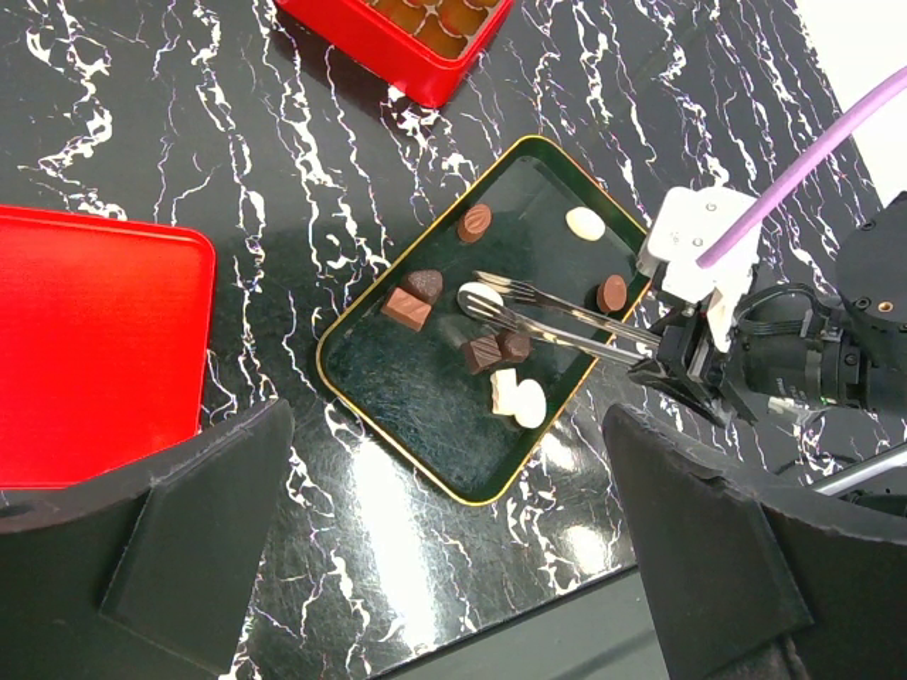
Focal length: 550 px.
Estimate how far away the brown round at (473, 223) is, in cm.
49.6
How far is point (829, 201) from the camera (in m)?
0.673
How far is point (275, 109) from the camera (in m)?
0.463
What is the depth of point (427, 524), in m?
0.422
